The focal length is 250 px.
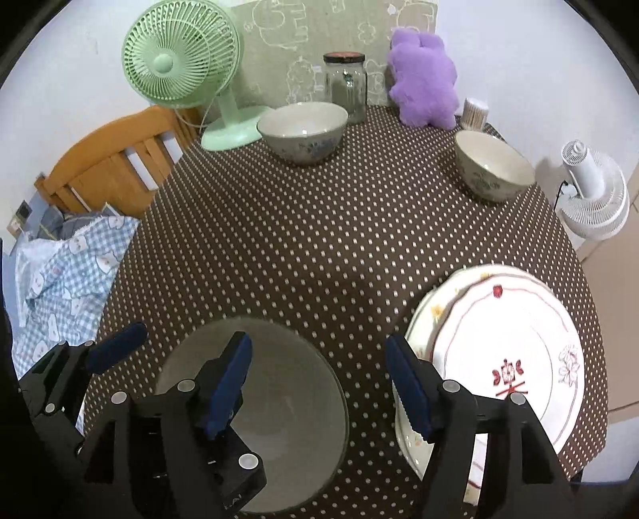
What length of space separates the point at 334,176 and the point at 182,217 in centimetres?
22.7

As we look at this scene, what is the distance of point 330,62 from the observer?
0.974 ft

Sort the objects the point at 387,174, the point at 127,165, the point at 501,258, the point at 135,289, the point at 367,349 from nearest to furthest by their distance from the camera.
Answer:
the point at 367,349 → the point at 501,258 → the point at 135,289 → the point at 387,174 → the point at 127,165

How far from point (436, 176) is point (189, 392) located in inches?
14.75

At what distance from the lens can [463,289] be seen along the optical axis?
17.5 centimetres

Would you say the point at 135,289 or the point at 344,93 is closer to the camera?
the point at 135,289

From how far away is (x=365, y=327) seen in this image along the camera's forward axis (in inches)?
8.50

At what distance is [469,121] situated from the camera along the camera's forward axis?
37.3cm

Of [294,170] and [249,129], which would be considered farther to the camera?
[249,129]

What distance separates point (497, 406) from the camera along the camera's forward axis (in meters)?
0.06

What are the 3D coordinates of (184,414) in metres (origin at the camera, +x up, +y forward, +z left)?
(-0.044, 0.059, 0.042)

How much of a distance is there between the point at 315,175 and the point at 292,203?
0.205ft

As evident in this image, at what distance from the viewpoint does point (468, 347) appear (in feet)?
0.53

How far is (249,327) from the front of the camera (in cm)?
14.7

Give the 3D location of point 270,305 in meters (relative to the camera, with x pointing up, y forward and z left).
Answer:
(-0.031, 0.235, 0.046)

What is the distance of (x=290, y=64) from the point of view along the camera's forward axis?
0.39m

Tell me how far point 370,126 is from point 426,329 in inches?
15.45
